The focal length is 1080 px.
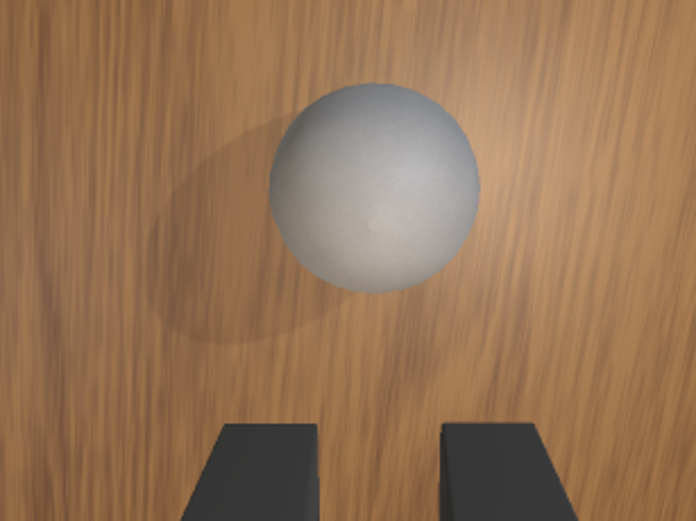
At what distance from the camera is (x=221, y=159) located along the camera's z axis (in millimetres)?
320

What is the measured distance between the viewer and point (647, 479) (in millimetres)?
357

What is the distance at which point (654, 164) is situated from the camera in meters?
0.316

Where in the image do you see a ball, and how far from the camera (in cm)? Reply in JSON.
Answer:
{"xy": [375, 189], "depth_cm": 26.3}

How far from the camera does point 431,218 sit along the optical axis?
0.269 m

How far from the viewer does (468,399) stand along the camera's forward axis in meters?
0.348

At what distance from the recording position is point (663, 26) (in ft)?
0.988

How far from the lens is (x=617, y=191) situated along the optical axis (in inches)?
12.60
